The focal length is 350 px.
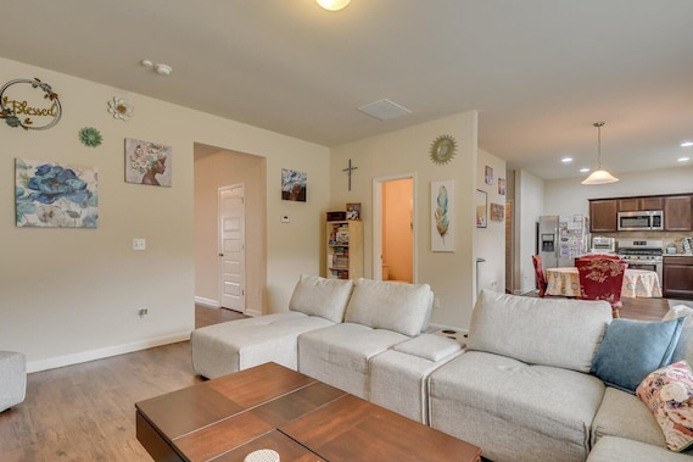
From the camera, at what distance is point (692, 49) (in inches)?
111

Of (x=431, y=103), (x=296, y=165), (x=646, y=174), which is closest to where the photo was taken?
(x=431, y=103)

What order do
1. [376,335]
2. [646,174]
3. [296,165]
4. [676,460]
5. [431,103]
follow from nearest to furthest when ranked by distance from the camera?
[676,460], [376,335], [431,103], [296,165], [646,174]

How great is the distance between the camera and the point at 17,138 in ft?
10.3

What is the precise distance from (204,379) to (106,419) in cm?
77

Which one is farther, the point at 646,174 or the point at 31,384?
the point at 646,174

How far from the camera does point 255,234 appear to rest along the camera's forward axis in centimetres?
547

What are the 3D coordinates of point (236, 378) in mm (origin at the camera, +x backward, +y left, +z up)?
(-1911, 604, -814)

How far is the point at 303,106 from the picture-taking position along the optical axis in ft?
13.5

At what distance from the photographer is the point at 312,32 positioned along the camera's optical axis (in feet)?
8.66

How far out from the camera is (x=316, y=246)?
5767 millimetres

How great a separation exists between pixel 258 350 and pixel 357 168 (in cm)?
361

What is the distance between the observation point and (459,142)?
14.3 ft

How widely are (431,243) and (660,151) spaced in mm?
4847

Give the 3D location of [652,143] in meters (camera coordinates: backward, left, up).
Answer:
(-5.55, -4.92, 1.41)

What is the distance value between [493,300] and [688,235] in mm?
7842

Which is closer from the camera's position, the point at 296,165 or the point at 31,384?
the point at 31,384

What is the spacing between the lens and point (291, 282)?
17.6 ft

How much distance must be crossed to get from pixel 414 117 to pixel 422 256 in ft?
6.09

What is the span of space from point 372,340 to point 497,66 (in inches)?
104

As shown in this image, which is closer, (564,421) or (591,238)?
(564,421)

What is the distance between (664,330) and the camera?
168cm

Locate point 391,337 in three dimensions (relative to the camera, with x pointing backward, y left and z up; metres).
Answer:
(-2.67, -0.35, -0.82)
